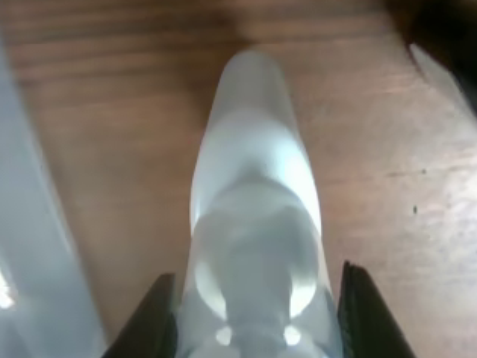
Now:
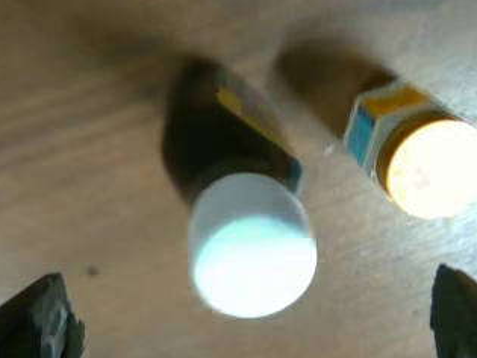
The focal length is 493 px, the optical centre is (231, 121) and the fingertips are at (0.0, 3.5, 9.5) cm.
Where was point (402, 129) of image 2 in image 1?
out of view
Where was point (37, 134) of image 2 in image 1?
[268, 18]
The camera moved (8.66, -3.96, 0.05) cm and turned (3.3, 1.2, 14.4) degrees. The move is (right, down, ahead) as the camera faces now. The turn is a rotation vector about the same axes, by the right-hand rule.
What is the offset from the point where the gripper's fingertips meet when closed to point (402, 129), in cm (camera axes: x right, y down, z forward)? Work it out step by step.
Match in image 1: out of view, so can't triangulate
Estimated depth ≈ 17.8 cm
Right of the camera = (x - centre x) * depth / focal length = (402 - 231) * 17.8 / 493 = 6.2 cm
Down from the camera = (y - centre y) * depth / focal length = (129 - 121) * 17.8 / 493 = 0.3 cm
Offset = (right, down, depth) - fingertips = (6.2, 0.3, 17.8) - (0.0, 3.5, 9.5) = (6.2, -3.2, 8.3) cm
Between the fingers? no
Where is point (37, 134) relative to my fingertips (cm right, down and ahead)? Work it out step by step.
Match in image 1: (268, 18)
Lens distortion: small
Without the rotation = (268, 18) rotated by (-3.3, -1.2, -14.4) degrees = (234, 43)
Disparity in x = 234 - 37 = 197 px
Pixels from centre = 234 - 231 = 3 px
Depth = (focal length * move right - pixels from centre * move ahead) / disparity = (493 * 8.66 - 3 * 0.05) / 197 = (4269.38 - 0.15) / 197 = 4269.23 / 197 = 21.7 cm
Right of the camera = (x - centre x) * depth / focal length = (37 - 231) * 21.7 / 493 = -8.5 cm
Down from the camera = (y - centre y) * depth / focal length = (134 - 121) * 21.7 / 493 = 0.6 cm
Offset = (right, down, depth) - fingertips = (-8.5, 0.6, 21.7) - (0.0, 3.5, 9.5) = (-8.5, -2.9, 12.2) cm
Between the fingers? no
